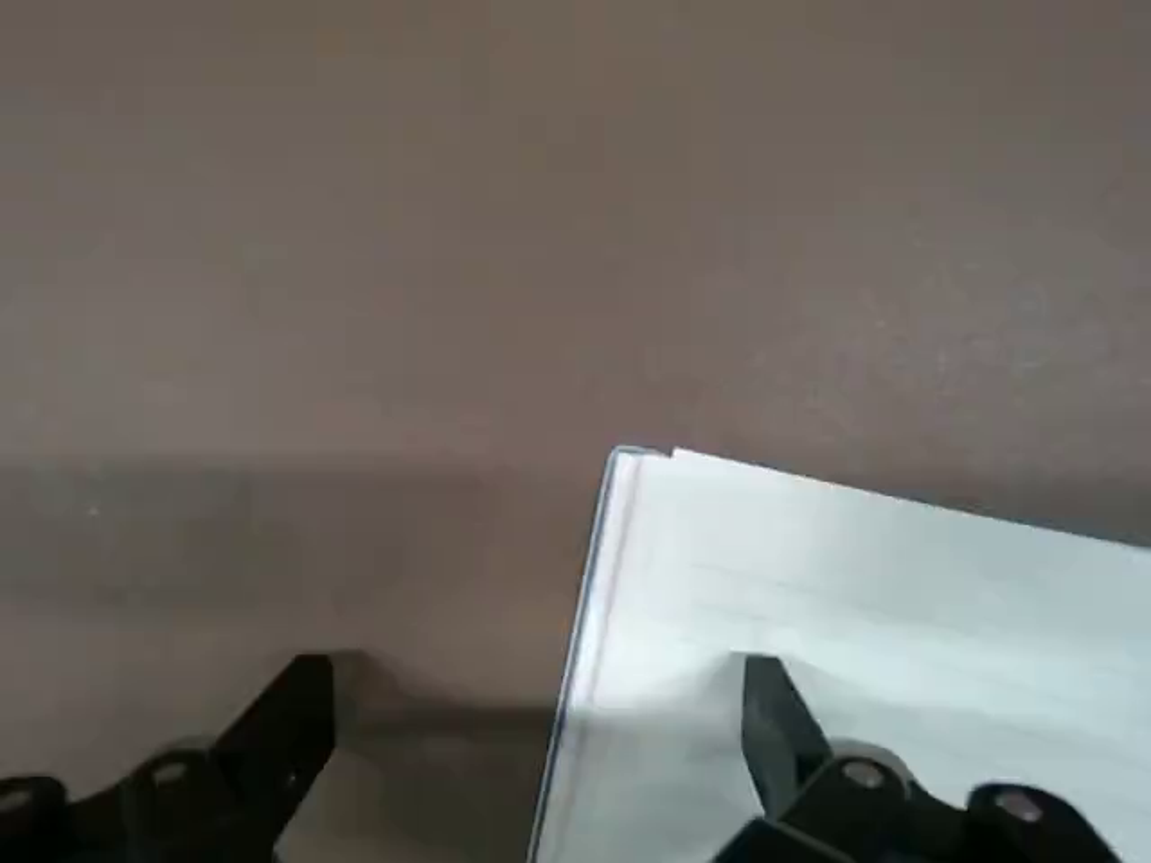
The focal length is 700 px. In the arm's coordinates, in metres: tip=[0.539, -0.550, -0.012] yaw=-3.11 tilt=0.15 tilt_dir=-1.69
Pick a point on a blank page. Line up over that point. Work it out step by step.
Blank page: pixel (977, 646)
Where the gripper would land: (541, 667)
Error right in the picture: about 0.088 m
Error up in the picture: about 0.009 m
Picture right, in the arm's axes = (cos(yaw), sin(yaw)) = (cos(-3.11), sin(-3.11)) = (-1.000, -0.032)
Picture up, in the arm's axes = (-sin(yaw), cos(yaw)) = (0.032, -1.000)
Move = error right * picture right + error up * picture up = 0.088 * (-1.000, -0.032) + 0.009 * (0.032, -1.000) = (-0.088, -0.012) m
Goal = tip + move = (0.539, -0.550) + (-0.088, -0.012) = (0.451, -0.562) m
Length of the move = sqrt((-0.088)^2 + (-0.012)^2) = 0.089 m
Lined up to begin with (within 0.02 m)? 0.089 >= 0.02, so no
